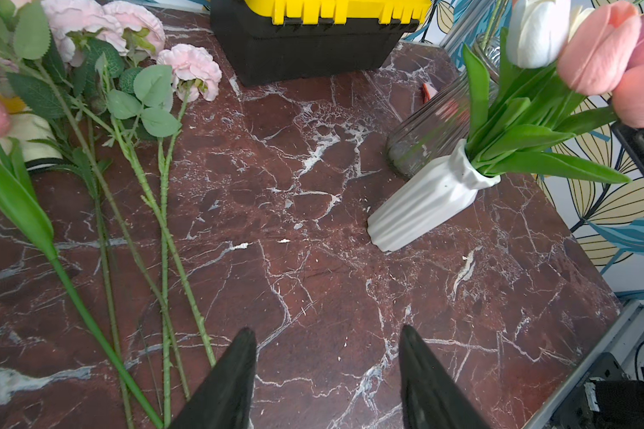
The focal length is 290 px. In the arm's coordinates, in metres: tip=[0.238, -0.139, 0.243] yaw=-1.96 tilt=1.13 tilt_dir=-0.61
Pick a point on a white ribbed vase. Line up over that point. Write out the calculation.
White ribbed vase: at (426, 204)
Spot straight below the gripper: (222, 370)
Offset right in the image ~ 0.173 m
Offset up in the image ~ 0.143 m
Image right, in the arm's axes = (cos(yaw), sin(yaw)) = (cos(-1.96), sin(-1.96)) = (-0.379, -0.925)
Image up, in the arm's axes = (-sin(yaw), cos(yaw)) = (0.925, -0.379)
Move = offset right * image right + offset up * image up = 0.173 * (-0.379, -0.925) + 0.143 * (0.925, -0.379) = (0.067, -0.214) m
Goal = tip + move = (0.238, -0.139) + (0.067, -0.214) = (0.305, -0.353) m
Distance to move = sqrt(0.067**2 + (-0.214)**2) = 0.224 m
Lined up before moving (within 0.02 m)? 0.224 >= 0.02, so no
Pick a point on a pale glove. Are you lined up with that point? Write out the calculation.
Pale glove: at (29, 137)
Spot straight below the gripper: (222, 370)
Offset right in the image ~ -0.223 m
Offset up in the image ~ 0.180 m
Image right, in the arm's axes = (cos(yaw), sin(yaw)) = (cos(-1.96), sin(-1.96)) = (-0.379, -0.925)
Image up, in the arm's axes = (-sin(yaw), cos(yaw)) = (0.925, -0.379)
Move = offset right * image right + offset up * image up = -0.223 * (-0.379, -0.925) + 0.180 * (0.925, -0.379) = (0.251, 0.138) m
Goal = tip + move = (0.238, -0.139) + (0.251, 0.138) = (0.489, -0.001) m
Distance to move = sqrt(0.251**2 + 0.138**2) = 0.286 m
Lined up (within 0.02 m)? 0.286 >= 0.02, so no
